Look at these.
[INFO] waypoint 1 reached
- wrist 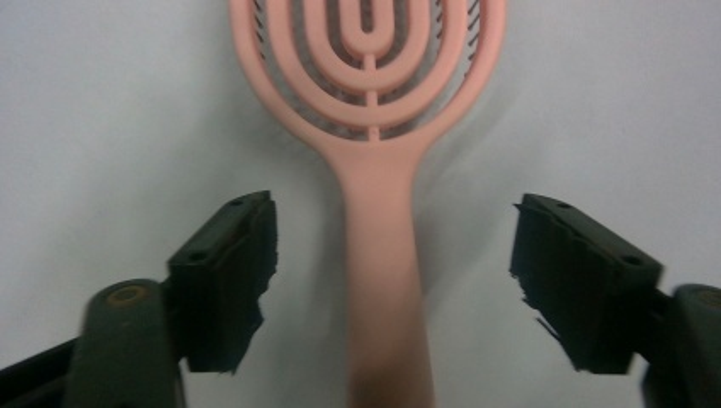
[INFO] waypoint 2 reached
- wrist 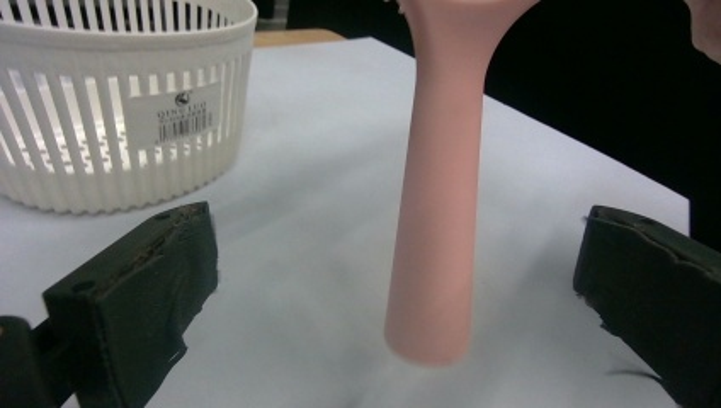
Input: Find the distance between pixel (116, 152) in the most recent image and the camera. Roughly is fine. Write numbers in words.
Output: one hundred eighty millimetres
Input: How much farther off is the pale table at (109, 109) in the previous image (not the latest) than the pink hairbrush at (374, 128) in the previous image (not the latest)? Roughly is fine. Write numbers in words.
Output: twenty-eight millimetres
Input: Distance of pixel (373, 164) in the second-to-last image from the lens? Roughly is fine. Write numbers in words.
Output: one hundred seven millimetres
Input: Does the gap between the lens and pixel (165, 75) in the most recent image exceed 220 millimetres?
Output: no
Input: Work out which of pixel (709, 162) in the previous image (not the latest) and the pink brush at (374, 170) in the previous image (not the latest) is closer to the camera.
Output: the pink brush at (374, 170) in the previous image (not the latest)
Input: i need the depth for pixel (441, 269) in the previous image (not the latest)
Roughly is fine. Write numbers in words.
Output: one hundred thirty-five millimetres
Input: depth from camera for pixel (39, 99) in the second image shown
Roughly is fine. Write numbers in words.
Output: one hundred fifty-two millimetres
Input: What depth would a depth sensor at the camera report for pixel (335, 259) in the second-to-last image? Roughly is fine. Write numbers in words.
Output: one hundred thirty-six millimetres
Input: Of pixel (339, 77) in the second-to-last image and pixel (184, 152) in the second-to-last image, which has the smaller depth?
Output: pixel (339, 77) in the second-to-last image
